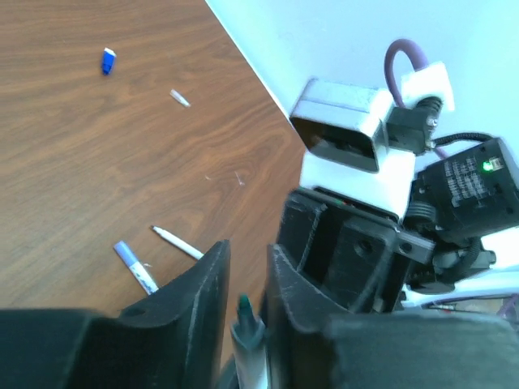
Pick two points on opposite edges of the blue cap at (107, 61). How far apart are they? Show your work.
True size ≈ 3.9 cm
Opposite edges: (105, 76), (110, 49)
Size in the image = √((110 − 105)² + (76 − 49)²) = 27 px
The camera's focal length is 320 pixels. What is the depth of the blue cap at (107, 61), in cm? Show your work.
Depth = focal length × true size ÷ size in the image = 320 × 3.9 ÷ 27 = 46.2 cm
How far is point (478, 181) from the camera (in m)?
0.187
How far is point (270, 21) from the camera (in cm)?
66.9
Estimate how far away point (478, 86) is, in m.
0.529
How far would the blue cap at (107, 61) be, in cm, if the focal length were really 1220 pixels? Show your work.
Depth = focal length × true size ÷ size in the image = 1220 × 3.9 ÷ 27 = 176.2 cm
